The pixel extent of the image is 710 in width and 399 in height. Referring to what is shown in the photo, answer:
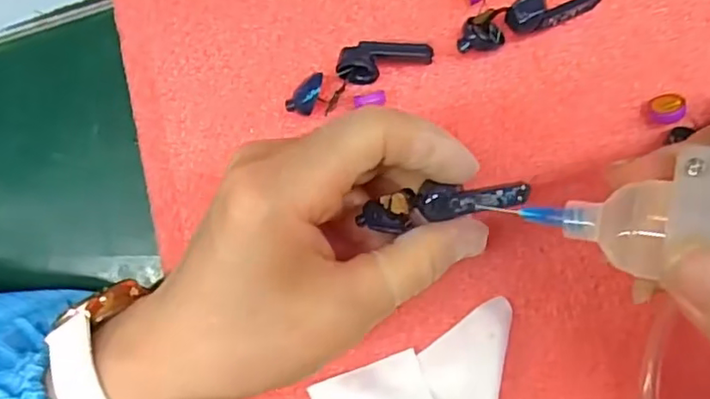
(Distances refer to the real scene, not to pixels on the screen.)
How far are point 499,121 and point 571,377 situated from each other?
3.89 inches

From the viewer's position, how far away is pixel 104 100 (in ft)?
0.801

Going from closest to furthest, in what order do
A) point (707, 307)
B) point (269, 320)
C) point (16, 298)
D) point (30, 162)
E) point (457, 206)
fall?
1. point (707, 307)
2. point (269, 320)
3. point (457, 206)
4. point (16, 298)
5. point (30, 162)

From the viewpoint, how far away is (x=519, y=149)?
0.224 metres

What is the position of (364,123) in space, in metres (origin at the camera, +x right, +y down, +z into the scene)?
(0.003, -0.022, 0.169)

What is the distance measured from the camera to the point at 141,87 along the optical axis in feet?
0.774

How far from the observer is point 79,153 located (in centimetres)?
24.8

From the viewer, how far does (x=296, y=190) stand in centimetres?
16.0

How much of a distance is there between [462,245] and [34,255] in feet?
0.603

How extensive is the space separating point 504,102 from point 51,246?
197 mm

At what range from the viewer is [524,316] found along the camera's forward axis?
0.731ft

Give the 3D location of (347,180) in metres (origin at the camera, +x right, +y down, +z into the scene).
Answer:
(-0.002, -0.005, 0.168)

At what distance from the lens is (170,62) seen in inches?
9.25

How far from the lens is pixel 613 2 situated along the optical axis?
22.0cm

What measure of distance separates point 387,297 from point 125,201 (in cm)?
13.0

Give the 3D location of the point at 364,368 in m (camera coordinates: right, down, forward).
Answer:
(0.003, 0.064, 0.224)

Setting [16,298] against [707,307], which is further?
[16,298]

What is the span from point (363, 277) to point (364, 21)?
0.104m

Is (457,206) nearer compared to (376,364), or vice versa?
(457,206)

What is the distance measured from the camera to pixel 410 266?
0.599 feet

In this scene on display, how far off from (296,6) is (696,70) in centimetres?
15.0

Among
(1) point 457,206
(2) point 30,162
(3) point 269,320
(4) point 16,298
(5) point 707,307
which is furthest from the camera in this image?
(2) point 30,162
